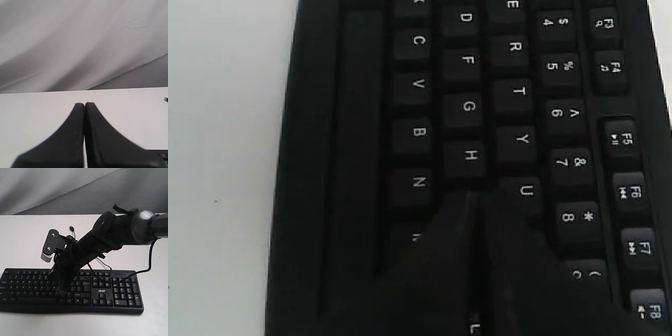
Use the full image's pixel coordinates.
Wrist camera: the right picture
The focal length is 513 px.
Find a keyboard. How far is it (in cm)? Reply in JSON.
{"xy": [452, 36], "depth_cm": 20.3}
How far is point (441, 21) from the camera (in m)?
0.207
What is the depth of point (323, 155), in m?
0.189
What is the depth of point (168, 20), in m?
0.228
